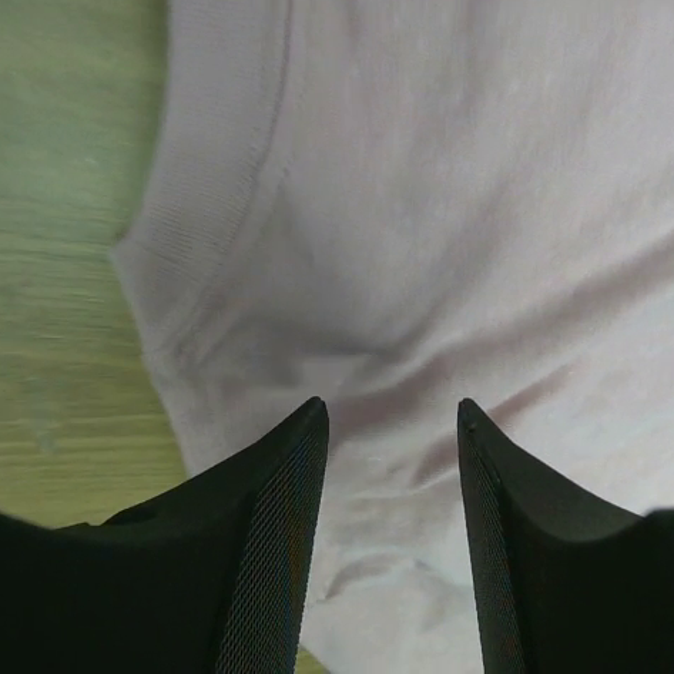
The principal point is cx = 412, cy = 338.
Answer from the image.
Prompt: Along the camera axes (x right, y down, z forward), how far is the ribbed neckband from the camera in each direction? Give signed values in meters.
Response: (-0.038, -0.063, 0.114)

